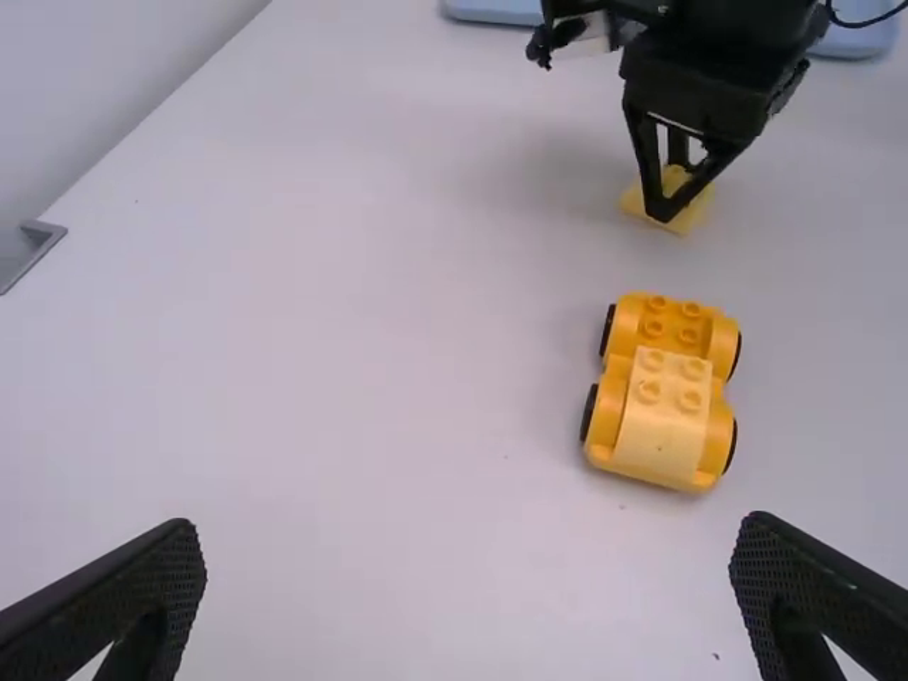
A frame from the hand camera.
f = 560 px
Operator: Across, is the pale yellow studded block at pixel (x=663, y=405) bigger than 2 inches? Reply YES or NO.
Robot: NO
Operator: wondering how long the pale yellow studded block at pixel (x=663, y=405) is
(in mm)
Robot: ~53 millimeters
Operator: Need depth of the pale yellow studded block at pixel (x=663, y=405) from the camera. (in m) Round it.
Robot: ~0.22 meters
